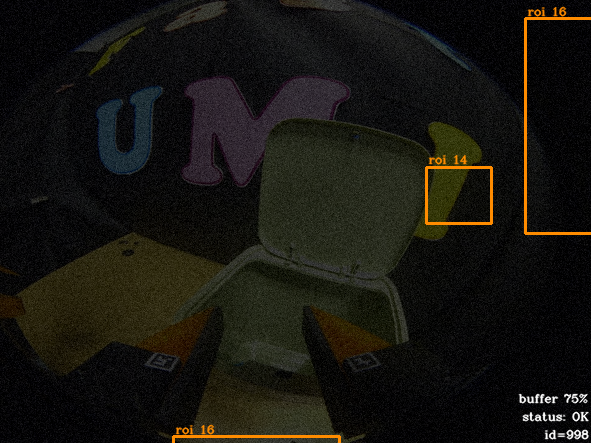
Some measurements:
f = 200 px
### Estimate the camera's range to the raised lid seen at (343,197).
approx. 8.4 inches

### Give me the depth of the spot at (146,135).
approx. 14.0 inches

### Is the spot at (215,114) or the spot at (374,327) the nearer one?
the spot at (374,327)

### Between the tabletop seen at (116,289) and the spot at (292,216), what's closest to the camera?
the spot at (292,216)

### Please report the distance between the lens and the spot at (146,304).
approx. 14.2 inches

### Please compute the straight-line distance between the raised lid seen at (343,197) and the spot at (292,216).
approx. 2.6 inches

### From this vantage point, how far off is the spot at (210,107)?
approx. 12.7 inches

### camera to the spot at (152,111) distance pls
approx. 12.8 inches

